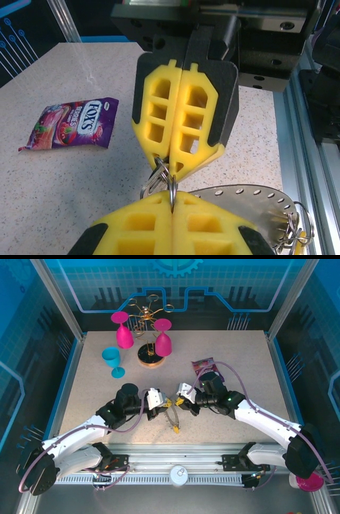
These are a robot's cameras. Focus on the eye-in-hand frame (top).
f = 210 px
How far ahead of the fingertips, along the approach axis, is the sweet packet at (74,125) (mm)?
272 millimeters
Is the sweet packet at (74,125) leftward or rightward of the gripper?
left
